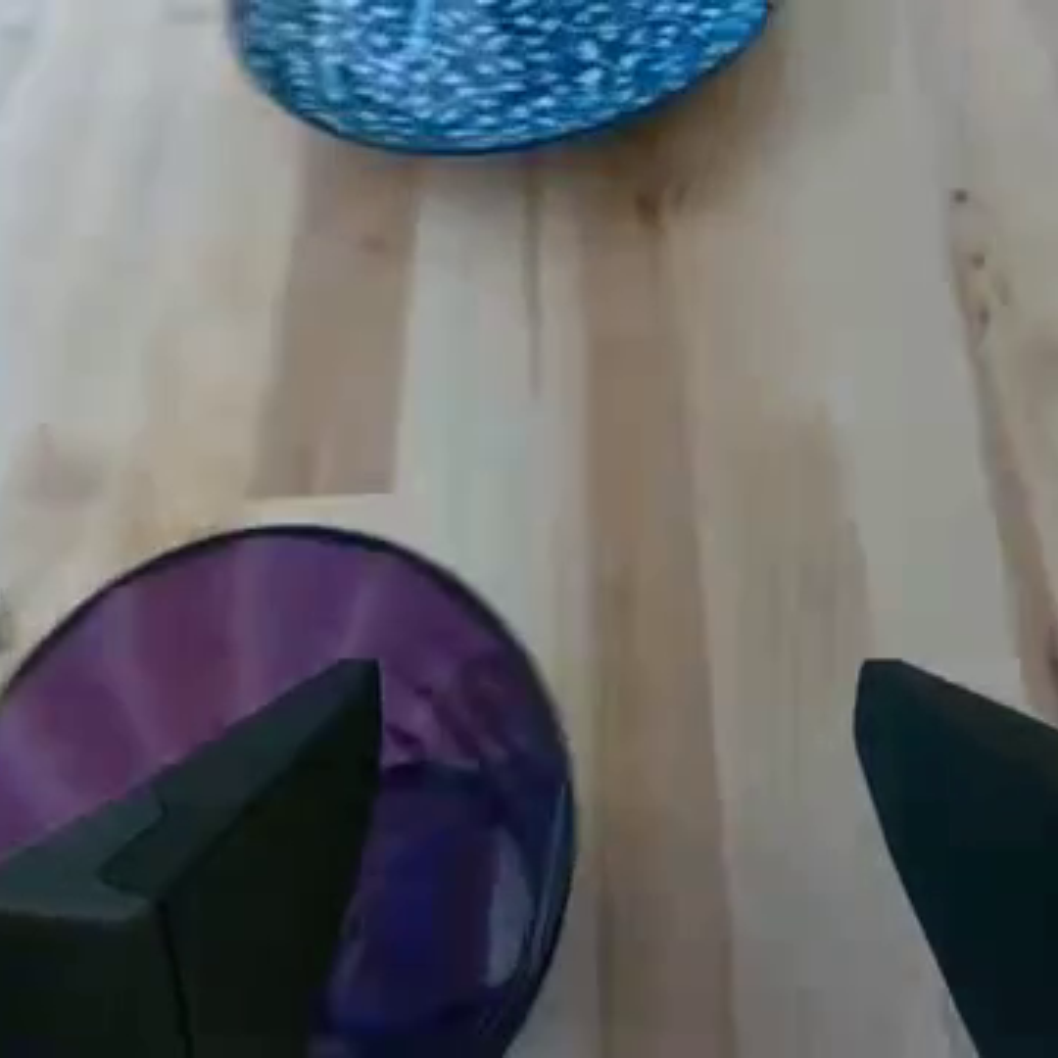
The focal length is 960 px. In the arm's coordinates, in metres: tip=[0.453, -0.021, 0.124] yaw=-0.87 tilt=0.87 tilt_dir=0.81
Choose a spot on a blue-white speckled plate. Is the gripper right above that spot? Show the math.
Blue-white speckled plate: at (418, 74)
Spot straight below the gripper: (649, 890)
Error right in the picture ≈ -0.067 m
Error up in the picture ≈ 0.288 m
Picture right, in the arm's axes = (cos(yaw), sin(yaw)) = (cos(-0.87), sin(-0.87)) = (0.645, -0.764)
Picture up, in the arm's axes = (-sin(yaw), cos(yaw)) = (0.764, 0.645)
Move = error right × picture right + error up × picture up = -0.067 × (0.645, -0.764) + 0.288 × (0.764, 0.645) = (0.177, 0.237) m
Goal = tip + move = (0.453, -0.021) + (0.177, 0.237) = (0.630, 0.216) m
Length of the move = √(0.177² + 0.237²) = 0.296 m
Lined up (within 0.02 m)? 0.296 ≥ 0.02, so no
